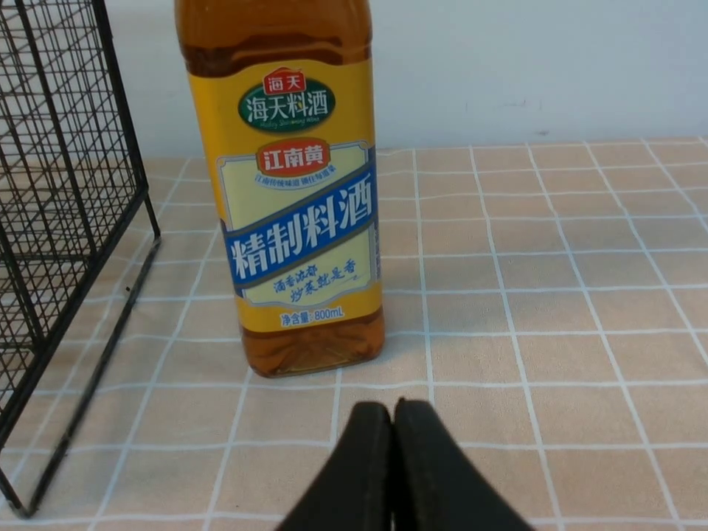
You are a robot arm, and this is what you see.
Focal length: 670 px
Say the depth of point [637, 306]. Give it in inches.

14.4 in

Which has the larger depth value, point [621, 94] or point [228, 408]?

point [621, 94]

What's the depth to point [498, 296] in inches?

15.1 in

Figure out whether point [598, 453] or point [615, 231] is nearer the camera.

point [598, 453]

